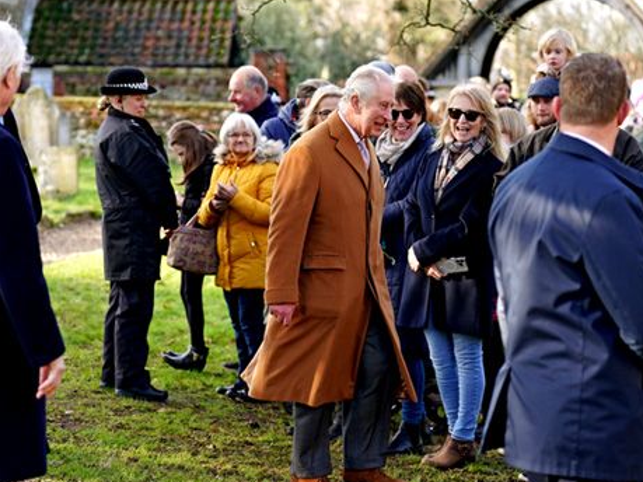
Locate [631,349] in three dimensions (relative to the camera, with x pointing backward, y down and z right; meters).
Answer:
(-4.79, 0.34, 0.98)

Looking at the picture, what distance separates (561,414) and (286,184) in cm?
301

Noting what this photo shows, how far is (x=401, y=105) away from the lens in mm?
8733

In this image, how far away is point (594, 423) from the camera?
4.80 meters

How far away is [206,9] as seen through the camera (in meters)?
34.3

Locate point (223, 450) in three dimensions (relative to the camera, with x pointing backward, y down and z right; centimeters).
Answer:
(-872, 121, -57)

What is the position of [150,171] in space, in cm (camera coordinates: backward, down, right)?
(-988, -45, -112)

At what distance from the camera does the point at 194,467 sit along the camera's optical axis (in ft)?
27.0

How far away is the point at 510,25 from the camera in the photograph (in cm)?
1214

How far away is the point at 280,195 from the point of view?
7546 mm

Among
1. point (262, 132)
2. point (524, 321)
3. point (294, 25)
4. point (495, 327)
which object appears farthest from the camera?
point (294, 25)

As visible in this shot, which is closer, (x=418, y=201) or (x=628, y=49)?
(x=418, y=201)

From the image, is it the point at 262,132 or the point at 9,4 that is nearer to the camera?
the point at 262,132

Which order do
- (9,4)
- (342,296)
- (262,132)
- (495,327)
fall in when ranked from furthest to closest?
(9,4) → (262,132) → (495,327) → (342,296)

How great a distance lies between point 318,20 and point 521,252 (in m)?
44.4

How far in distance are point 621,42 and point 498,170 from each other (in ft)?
104

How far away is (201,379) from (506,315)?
6.29 m

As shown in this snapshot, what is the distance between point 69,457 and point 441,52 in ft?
45.1

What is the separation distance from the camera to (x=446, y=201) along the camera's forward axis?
830 cm

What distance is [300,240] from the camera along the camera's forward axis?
747 centimetres

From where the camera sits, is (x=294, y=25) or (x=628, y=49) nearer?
(x=628, y=49)

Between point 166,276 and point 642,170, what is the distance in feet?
32.9

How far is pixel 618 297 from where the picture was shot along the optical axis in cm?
473
